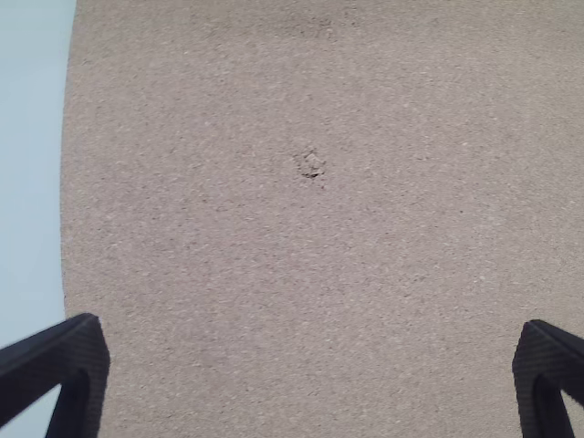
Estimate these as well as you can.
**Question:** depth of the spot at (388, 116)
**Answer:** 22.9 centimeters

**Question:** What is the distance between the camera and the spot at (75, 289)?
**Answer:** 20.9 centimeters

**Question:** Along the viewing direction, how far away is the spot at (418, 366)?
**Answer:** 22.0 centimeters

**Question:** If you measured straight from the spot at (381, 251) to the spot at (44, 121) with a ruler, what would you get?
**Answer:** 17.9 centimeters

